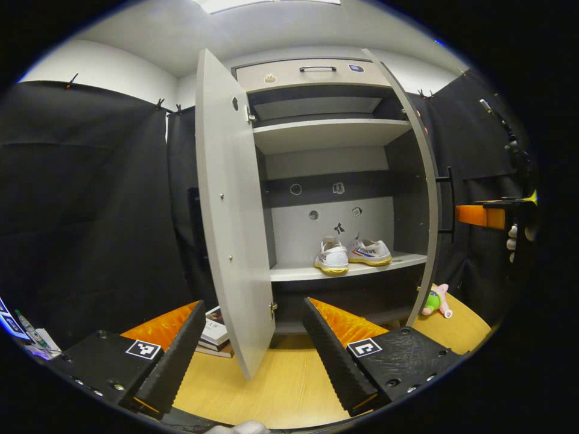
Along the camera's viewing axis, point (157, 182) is 79.0 centimeters out.
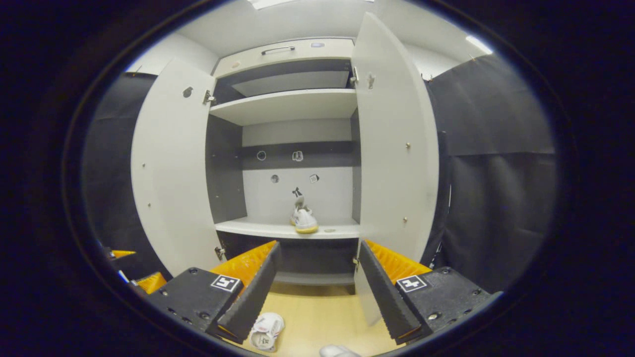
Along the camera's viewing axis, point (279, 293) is 45.6 centimeters out.
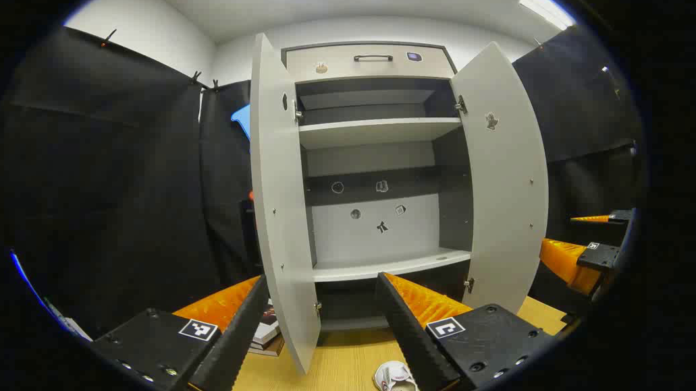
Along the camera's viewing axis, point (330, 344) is 52.5 centimeters out.
